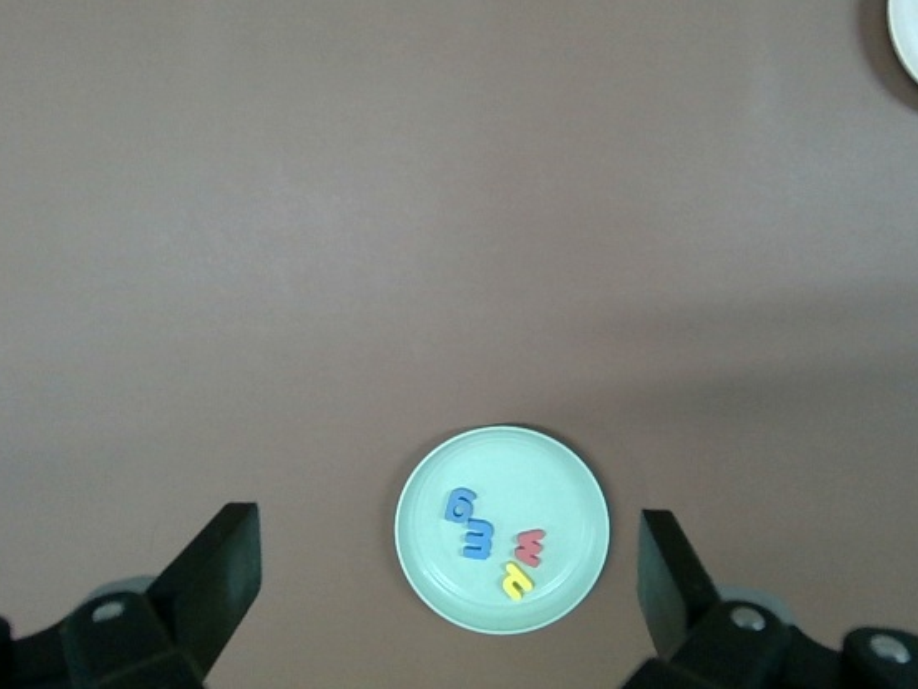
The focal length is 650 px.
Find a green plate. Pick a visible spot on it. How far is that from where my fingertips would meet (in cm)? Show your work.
Where the fingertips would meet: pixel (451, 541), depth ≈ 16.4 cm
Green plate: pixel (498, 485), depth ≈ 61.7 cm
Ahead = object depth − fingertip depth = 61.7 − 16.4 = 45.3 cm
Right of the fingertips ≈ 1.7 cm
Down from the fingertips ≈ 11.8 cm
Straight-line distance = √(ahead² + right² + down²) = √(45.3² + 1.7² + 11.8²) = 46.8 cm
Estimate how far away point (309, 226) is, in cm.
60.9
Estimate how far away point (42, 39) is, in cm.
60.0
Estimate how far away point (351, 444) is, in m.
0.618
